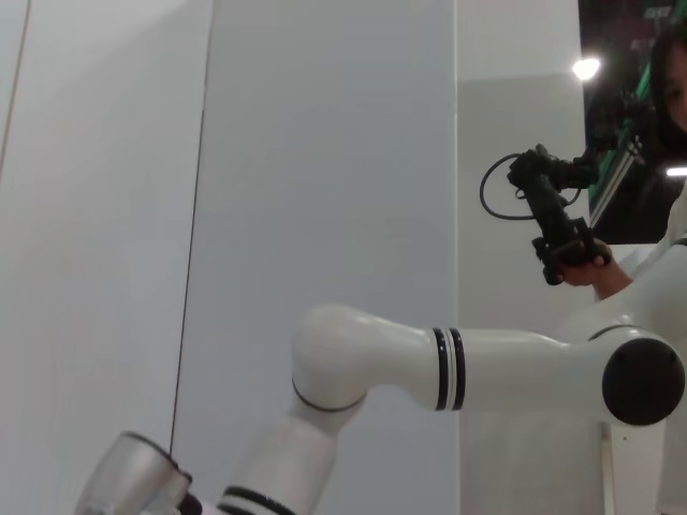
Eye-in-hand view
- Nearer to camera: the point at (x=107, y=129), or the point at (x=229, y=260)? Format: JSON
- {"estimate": "point at (x=107, y=129)"}
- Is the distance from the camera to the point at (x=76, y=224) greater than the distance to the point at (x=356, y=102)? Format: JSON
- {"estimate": false}
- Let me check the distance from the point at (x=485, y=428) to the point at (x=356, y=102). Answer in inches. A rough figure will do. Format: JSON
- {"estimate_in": 41}
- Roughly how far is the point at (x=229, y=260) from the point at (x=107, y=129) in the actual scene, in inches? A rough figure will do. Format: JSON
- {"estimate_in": 10}
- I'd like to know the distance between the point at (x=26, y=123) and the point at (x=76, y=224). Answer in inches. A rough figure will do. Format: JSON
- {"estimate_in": 5}
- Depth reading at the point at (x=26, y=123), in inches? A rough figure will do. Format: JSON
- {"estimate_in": 25}
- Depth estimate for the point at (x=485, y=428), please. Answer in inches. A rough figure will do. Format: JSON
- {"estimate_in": 67}
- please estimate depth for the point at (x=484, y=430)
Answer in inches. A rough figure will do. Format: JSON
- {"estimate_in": 67}
